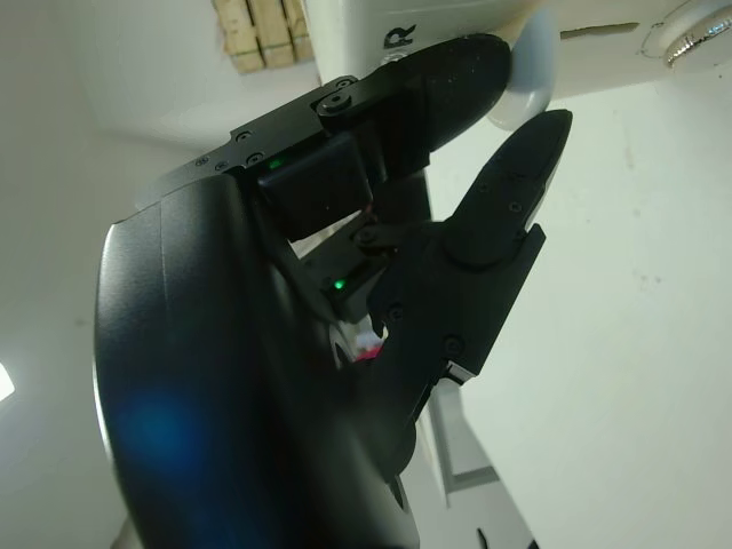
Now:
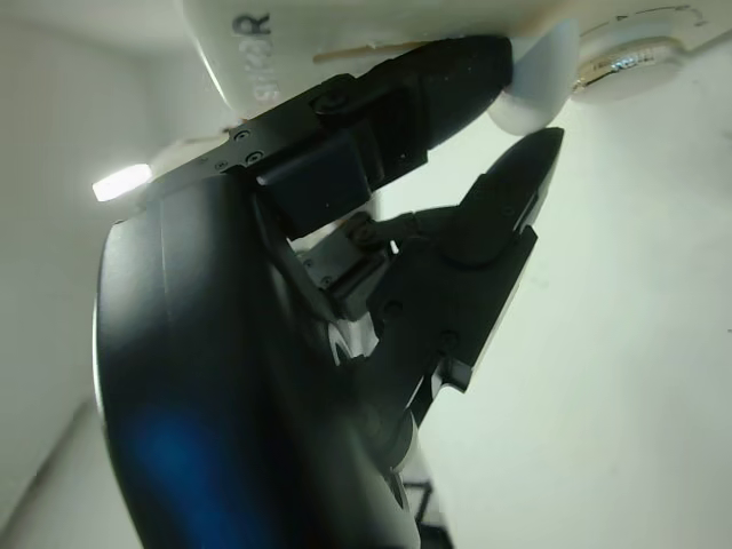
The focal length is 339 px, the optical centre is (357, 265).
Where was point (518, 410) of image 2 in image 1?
[675, 374]
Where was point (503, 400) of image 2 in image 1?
[653, 371]
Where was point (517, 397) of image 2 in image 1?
[672, 360]
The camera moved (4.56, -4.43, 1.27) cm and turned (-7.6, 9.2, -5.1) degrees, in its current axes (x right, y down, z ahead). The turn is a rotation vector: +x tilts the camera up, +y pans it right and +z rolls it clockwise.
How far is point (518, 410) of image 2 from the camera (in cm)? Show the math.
Match in image 1: (675, 374)
Lens distortion: small
Without the rotation = (675, 374) rotated by (7.6, -9.2, 5.1) degrees = (570, 338)
Shift in y = 338 - 410 = -72 px
Pixels from centre = 338 - 265 = 73 px
Depth = (focal length × move down - pixels from centre × move ahead) / shift = (339 × (-4.43) - 73 × 1.27) / (-72) = (-1501.77 - 92.71) / (-72) = -1594.48 / (-72) = 22.1 cm
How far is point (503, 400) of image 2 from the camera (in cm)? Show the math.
Match in image 1: (653, 371)
Lens distortion: small
Without the rotation = (653, 371) rotated by (7.6, -9.2, 5.1) degrees = (554, 334)
Shift in y = 334 - 400 = -66 px
Pixels from centre = 334 - 265 = 69 px
Depth = (focal length × move down - pixels from centre × move ahead) / shift = (339 × (-4.43) - 69 × 1.27) / (-66) = (-1501.77 - 87.63) / (-66) = -1589.4 / (-66) = 24.1 cm
